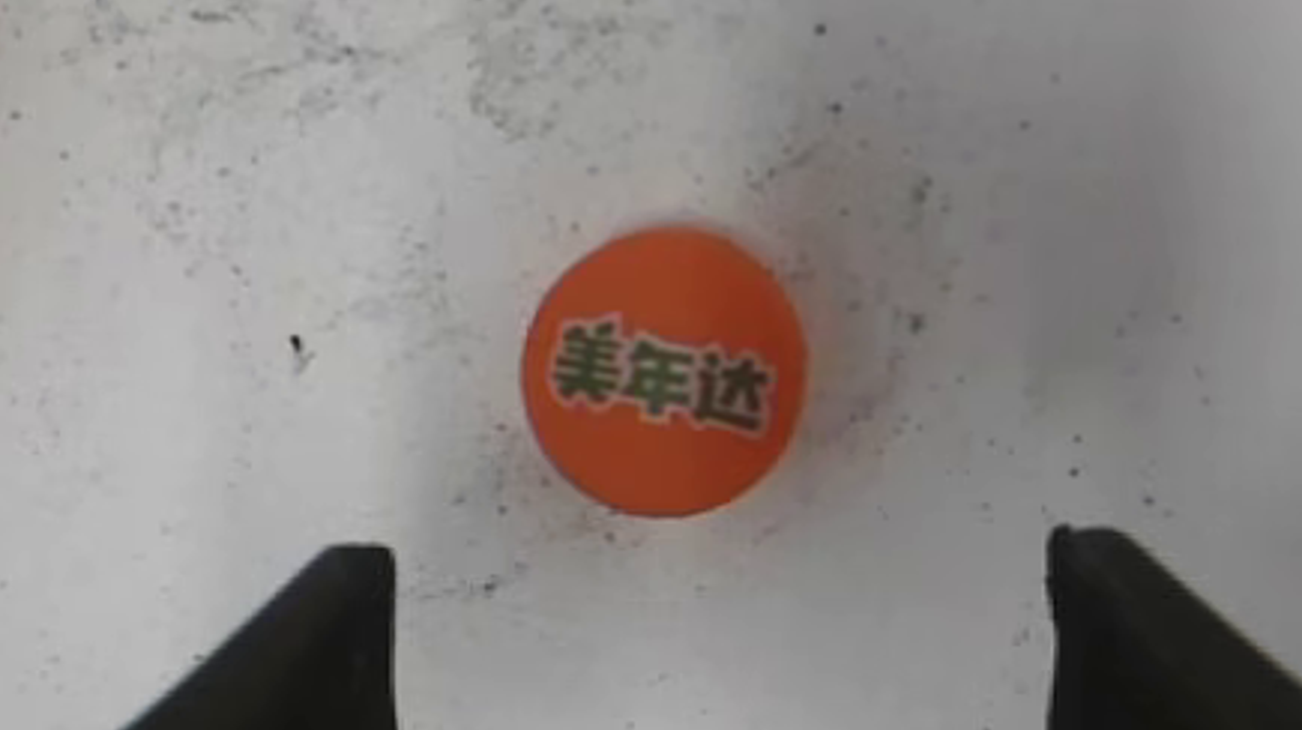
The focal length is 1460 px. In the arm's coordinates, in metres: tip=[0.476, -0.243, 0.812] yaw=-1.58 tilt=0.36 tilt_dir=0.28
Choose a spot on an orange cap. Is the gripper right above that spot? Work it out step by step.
Orange cap: pixel (662, 369)
Going straight down, the gripper lands at: (753, 562)
Error right in the image ≈ -0.008 m
Error up in the image ≈ 0.022 m
Image right, in the arm's axes = (cos(yaw), sin(yaw)) = (cos(-1.58), sin(-1.58)) = (-0.009, -1.000)
Image up, in the arm's axes = (-sin(yaw), cos(yaw)) = (1.000, -0.009)
Move = error right × image right + error up × image up = -0.008 × (-0.009, -1.000) + 0.022 × (1.000, -0.009) = (0.022, 0.008) m
Target = tip + move = (0.476, -0.243) + (0.022, 0.008) = (0.498, -0.235) m
Length of the move = √(0.022² + 0.008²) = 0.023 m
Lined up (within 0.02 m)? 0.023 ≥ 0.02, so no
